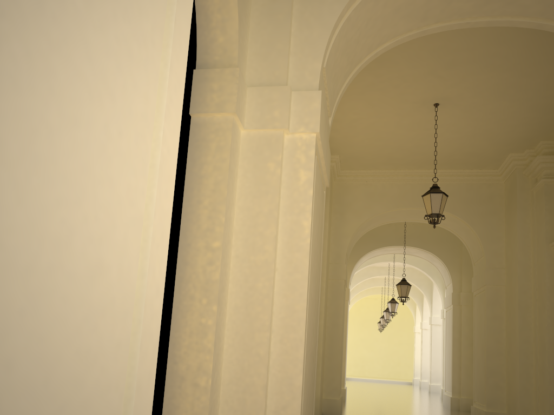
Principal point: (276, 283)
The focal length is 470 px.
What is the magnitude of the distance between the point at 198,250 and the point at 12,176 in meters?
3.43

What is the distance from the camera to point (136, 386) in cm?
105

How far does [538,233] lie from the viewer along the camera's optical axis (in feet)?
35.4

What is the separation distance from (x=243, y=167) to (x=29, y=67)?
384 centimetres

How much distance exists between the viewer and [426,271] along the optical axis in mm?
21949

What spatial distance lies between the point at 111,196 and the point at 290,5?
453 centimetres

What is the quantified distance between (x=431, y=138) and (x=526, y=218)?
3.00m

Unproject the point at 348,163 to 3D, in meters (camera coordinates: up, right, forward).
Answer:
(3.17, 1.90, 12.55)

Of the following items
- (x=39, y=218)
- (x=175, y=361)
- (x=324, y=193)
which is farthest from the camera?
(x=324, y=193)

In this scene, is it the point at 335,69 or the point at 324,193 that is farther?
the point at 324,193

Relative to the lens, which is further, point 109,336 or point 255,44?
point 255,44

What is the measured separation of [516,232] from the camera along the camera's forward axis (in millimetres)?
11267

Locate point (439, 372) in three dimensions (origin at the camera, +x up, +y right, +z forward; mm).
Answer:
(-4682, 8486, 24731)

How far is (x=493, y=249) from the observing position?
12224 mm

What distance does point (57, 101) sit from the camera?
2.46ft

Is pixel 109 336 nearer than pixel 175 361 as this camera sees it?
Yes

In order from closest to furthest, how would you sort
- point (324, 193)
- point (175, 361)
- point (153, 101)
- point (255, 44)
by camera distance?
point (153, 101), point (175, 361), point (255, 44), point (324, 193)

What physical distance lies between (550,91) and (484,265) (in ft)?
15.6

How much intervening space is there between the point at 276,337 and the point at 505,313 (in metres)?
9.61

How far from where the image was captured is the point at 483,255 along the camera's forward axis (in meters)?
12.4

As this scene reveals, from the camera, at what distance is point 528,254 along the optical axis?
11.1 m

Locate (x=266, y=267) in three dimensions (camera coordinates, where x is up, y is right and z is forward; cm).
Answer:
(14, -9, 426)

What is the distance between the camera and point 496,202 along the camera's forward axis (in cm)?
1240
